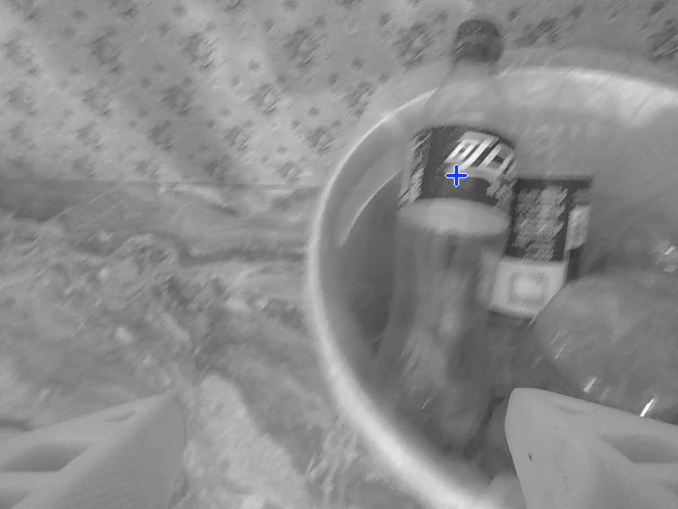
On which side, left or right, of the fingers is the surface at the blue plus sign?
Right.
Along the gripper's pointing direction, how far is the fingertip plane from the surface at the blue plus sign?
Approx. 14 centimetres.
